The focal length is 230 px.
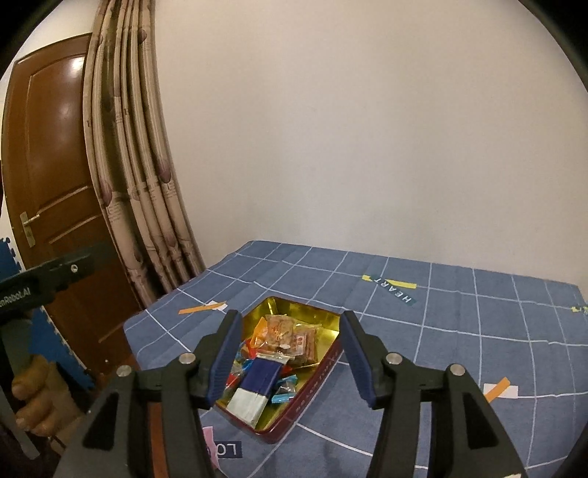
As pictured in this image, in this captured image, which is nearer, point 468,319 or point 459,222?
point 468,319

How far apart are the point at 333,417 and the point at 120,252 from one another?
1.108 metres

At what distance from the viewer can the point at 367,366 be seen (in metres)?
0.073

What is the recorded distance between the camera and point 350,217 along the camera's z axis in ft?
2.001

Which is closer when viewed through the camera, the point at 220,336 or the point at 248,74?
the point at 220,336

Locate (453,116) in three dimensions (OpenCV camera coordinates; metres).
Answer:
(0.359, -0.304, 0.329)

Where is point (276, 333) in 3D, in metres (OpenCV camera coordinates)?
(-0.020, 0.121, 0.334)

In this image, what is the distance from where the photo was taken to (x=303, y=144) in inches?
22.98

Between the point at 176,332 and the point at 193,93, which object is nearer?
the point at 176,332

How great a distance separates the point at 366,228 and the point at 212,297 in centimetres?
45.6

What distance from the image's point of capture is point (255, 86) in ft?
1.846

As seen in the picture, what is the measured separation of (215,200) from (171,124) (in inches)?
19.71

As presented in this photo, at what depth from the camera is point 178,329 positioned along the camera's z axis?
1.521 ft

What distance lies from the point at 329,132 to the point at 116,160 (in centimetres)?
101.1

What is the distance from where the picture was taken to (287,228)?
763mm

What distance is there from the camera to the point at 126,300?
3.106ft

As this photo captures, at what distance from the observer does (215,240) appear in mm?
1065
